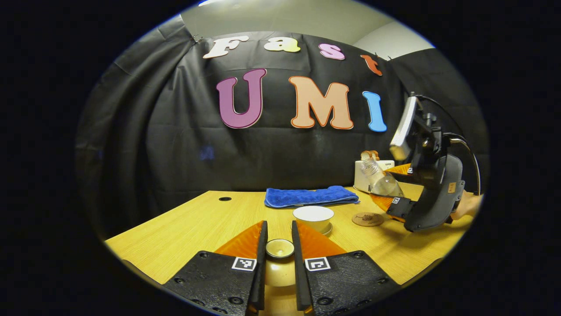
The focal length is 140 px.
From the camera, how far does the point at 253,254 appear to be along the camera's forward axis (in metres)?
0.077

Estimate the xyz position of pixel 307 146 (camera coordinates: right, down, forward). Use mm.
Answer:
(130, -75, 637)

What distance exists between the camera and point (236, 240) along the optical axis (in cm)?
9.6

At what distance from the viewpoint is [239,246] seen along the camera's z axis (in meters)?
0.087

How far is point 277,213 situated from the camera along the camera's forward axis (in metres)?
0.394

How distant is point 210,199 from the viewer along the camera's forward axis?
1.718 feet

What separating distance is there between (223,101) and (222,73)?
0.211 meters

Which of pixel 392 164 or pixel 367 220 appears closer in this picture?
pixel 367 220

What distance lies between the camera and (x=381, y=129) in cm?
64.3

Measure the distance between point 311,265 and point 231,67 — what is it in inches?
34.56

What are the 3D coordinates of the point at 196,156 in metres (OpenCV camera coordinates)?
(-0.415, -0.026, 0.607)

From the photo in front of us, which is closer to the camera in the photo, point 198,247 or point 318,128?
point 198,247

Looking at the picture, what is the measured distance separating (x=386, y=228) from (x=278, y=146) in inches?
21.64

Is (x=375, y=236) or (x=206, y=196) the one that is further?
(x=206, y=196)

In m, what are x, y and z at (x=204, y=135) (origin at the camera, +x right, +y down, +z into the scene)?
(-0.375, -0.142, 0.616)

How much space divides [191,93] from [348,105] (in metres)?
0.840

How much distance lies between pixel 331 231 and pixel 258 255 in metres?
0.252

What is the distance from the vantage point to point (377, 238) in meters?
0.191

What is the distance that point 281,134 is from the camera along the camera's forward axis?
62.4 cm

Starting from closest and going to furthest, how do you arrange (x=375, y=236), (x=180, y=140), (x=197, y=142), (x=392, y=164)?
(x=375, y=236)
(x=392, y=164)
(x=180, y=140)
(x=197, y=142)

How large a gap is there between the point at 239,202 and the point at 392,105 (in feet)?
3.626

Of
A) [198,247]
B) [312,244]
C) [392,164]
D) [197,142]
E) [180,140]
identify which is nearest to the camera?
[312,244]

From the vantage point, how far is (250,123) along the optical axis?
57.3 centimetres
